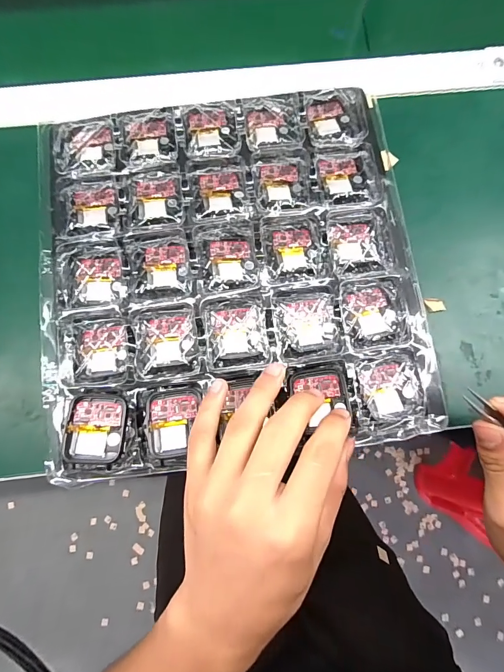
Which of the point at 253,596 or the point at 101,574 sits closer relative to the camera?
the point at 253,596

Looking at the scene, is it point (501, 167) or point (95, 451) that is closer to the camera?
point (95, 451)

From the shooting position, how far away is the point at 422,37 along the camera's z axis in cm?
78.2

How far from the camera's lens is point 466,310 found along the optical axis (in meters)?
0.295

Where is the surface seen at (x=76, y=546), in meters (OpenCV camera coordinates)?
(-0.434, 0.520, 0.888)

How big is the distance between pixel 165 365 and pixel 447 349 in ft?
0.726

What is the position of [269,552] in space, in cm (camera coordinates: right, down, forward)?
(0.8, 10.3, 17.0)

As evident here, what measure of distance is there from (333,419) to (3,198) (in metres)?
0.351

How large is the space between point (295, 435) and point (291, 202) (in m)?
0.172

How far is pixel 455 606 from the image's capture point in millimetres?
872

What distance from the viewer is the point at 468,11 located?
0.752 meters

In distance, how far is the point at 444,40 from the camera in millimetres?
791

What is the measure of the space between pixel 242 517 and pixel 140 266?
18.8 centimetres

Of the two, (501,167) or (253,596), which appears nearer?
(253,596)

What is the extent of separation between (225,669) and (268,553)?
0.091 metres

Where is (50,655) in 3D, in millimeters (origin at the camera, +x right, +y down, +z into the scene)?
(-469, 746, 838)

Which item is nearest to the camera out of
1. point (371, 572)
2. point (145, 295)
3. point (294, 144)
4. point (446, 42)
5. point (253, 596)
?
point (253, 596)

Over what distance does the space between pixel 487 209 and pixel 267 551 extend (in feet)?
1.069

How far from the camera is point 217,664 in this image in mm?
198

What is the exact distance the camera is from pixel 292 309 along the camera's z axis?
0.861ft

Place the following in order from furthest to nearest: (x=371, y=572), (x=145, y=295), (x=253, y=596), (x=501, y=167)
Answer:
(x=371, y=572), (x=501, y=167), (x=145, y=295), (x=253, y=596)

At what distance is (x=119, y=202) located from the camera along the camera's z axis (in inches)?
11.04

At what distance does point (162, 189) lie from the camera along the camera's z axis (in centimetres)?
28.5
